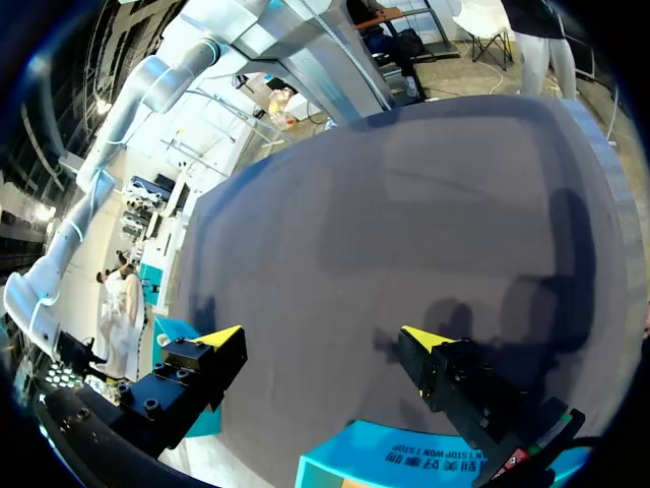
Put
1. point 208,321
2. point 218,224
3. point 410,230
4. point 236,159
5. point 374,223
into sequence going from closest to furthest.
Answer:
point 410,230, point 374,223, point 208,321, point 218,224, point 236,159

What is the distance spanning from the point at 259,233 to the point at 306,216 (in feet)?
0.525

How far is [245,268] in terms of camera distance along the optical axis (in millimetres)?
546

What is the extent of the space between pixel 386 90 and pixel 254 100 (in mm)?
2571

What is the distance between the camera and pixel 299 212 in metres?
0.489

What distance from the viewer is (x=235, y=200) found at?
0.720 metres

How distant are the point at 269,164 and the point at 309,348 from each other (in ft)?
1.862

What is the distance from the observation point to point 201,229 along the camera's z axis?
0.852 metres

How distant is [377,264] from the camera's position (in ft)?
1.119

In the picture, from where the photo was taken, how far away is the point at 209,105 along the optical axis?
8.085ft

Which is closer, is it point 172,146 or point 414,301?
point 414,301

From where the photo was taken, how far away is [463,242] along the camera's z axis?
0.268 metres

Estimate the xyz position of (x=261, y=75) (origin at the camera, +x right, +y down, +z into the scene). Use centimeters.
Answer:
(-81.1, -227.3, 205.7)

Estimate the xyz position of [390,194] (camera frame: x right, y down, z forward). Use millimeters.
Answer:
(121, -97, 366)

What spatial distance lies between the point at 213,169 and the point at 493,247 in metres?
2.899

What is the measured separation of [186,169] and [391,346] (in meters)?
4.376

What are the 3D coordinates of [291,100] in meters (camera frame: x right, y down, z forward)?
(-0.369, -1.755, 2.081)

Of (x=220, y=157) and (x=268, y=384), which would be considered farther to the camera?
(x=220, y=157)

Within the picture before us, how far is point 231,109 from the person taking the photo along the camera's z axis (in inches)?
71.33

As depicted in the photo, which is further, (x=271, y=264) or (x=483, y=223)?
(x=271, y=264)

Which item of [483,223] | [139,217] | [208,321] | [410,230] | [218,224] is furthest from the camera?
[139,217]

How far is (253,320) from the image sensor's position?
0.468 meters

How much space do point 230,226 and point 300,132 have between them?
1.857 meters
